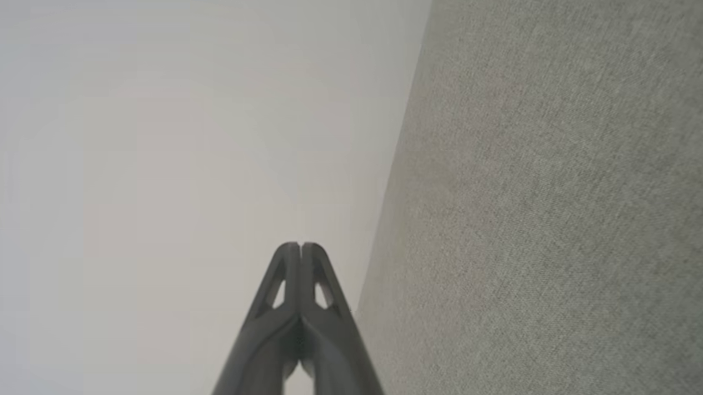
**what is distance of the point at (x=564, y=255) to the camera
Answer in inches. Digits only.**
7.2

**what is distance of the point at (x=663, y=323) to the camera
Answer in inches. Digits only.**
5.6

**what is distance of the point at (x=590, y=159) to the camera
Answer in inches. Digits only.**
6.7

**what is distance of the point at (x=504, y=97) to the camera
Answer in inches. Digits only.**
9.0

**what is distance of the point at (x=662, y=284) to the camera
Answer in inches. Digits only.**
5.6

**what is distance of the point at (x=666, y=332) to the camera
Answer in inches. Digits only.**
5.5

**Using depth, how far is the point at (x=590, y=159) from the point at (x=564, y=255)? Answer in inches. Digits only.**
1.6

